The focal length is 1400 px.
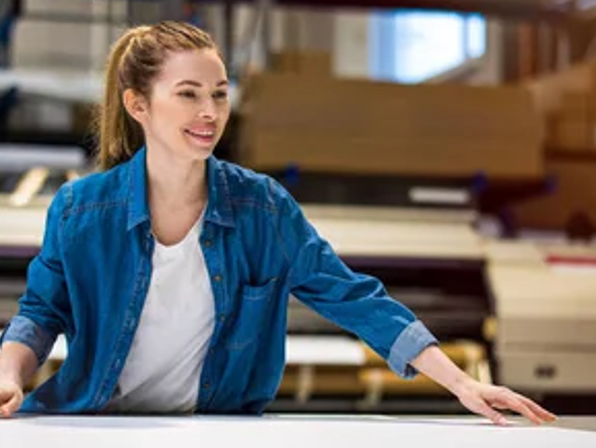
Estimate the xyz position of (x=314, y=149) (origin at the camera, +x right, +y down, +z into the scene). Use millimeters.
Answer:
(53, -241, 4548)

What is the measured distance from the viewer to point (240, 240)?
6.66ft

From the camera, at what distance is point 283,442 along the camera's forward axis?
156 cm

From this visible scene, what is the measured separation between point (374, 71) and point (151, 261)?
8.22 metres

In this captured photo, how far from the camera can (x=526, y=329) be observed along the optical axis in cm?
419

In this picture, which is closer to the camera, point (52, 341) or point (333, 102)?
point (52, 341)

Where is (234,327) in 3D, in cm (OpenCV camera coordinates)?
(-9, 15, 205)

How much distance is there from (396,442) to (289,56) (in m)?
3.44

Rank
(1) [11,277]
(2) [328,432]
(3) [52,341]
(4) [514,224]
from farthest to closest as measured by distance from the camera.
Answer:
(4) [514,224] → (1) [11,277] → (3) [52,341] → (2) [328,432]

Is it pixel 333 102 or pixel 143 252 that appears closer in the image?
pixel 143 252

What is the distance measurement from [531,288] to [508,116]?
2.46 feet

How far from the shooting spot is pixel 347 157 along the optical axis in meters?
4.58

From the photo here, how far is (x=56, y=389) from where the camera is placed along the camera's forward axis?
6.73 feet

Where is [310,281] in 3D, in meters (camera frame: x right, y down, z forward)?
(0.02, 0.09, 2.09)

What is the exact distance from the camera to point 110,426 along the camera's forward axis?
5.56ft

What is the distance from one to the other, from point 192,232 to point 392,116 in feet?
8.74

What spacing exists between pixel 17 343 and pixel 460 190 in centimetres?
299

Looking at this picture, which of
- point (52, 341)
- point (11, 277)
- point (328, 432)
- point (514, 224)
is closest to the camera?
point (328, 432)

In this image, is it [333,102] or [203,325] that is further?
[333,102]

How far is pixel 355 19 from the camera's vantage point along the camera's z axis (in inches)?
398

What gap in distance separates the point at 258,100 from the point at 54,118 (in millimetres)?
1575

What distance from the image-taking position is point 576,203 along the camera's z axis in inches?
207

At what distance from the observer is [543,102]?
18.3ft
